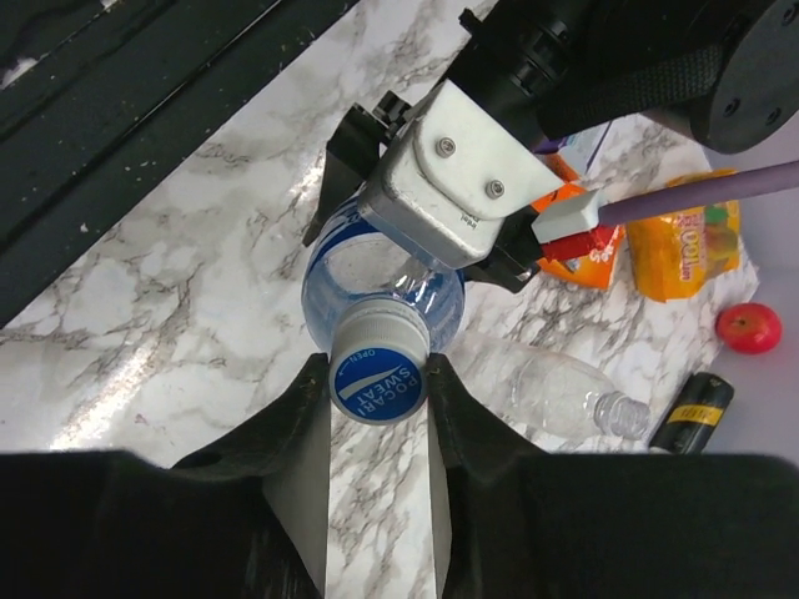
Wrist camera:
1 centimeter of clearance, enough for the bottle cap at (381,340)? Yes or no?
no
